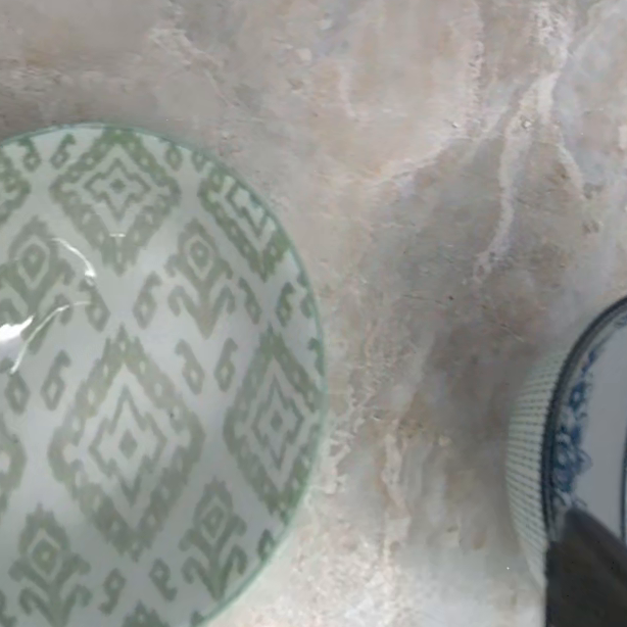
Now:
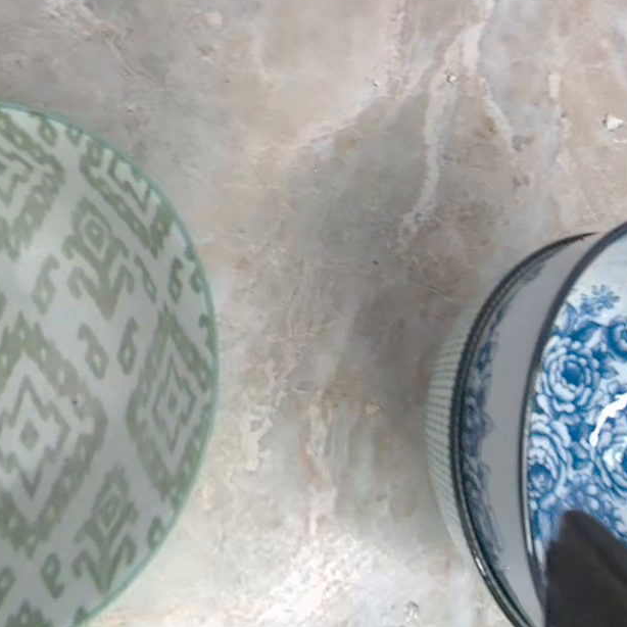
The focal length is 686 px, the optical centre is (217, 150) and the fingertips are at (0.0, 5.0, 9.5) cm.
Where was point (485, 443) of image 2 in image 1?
[580, 479]
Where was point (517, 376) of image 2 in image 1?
[618, 418]
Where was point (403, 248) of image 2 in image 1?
[478, 286]
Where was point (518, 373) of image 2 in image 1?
[619, 415]
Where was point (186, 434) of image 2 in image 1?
[293, 452]
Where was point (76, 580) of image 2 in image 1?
[187, 585]
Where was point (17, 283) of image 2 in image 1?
[120, 297]
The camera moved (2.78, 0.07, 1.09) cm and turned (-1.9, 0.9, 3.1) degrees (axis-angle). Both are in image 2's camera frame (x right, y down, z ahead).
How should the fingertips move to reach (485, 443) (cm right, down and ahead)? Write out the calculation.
Same point in image 1: (580, 479)
Lens distortion: small
Without the rotation = (580, 479) rotated by (1.9, -0.9, -3.1) degrees = (577, 430)
Parallax in x = 577 − 485 = 92 px
Pixels from centre = 577 − 217 = 360 px
Depth = (focal length × move right − pixels from centre × move ahead) / parallax = (686 × 2.78 − 360 × 1.09) / 92 = (1907.08 − 392.4) / 92 = 1514.68 / 92 = 16.5 cm
Right of the camera ≈ 6.4 cm
Down from the camera ≈ 6.6 cm
From the fingertips = (right, down, depth) − fingertips = (6.4, 6.6, 16.5) − (0.0, 5.0, 9.5) = (6.4, 1.6, 7.0) cm
Between the fingers? no
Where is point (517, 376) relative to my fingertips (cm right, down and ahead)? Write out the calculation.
Same point in image 1: (618, 418)
Lens distortion: small
Without the rotation = (618, 418) rotated by (1.9, -0.9, -3.1) degrees = (612, 369)
Parallax in x = 612 − 517 = 95 px
Pixels from centre = 612 − 217 = 395 px
Depth = (focal length × move right − pixels from centre × move ahead) / parallax = (686 × 2.78 − 395 × 1.09) / 95 = (1907.08 − 430.55) / 95 = 1476.53 / 95 = 15.5 cm
Right of the camera ≈ 6.8 cm
Down from the camera ≈ 4.8 cm
From the fingertips = (right, down, depth) − fingertips = (6.8, 4.8, 15.5) − (0.0, 5.0, 9.5) = (6.8, -0.2, 6.0) cm
Between the fingers? no
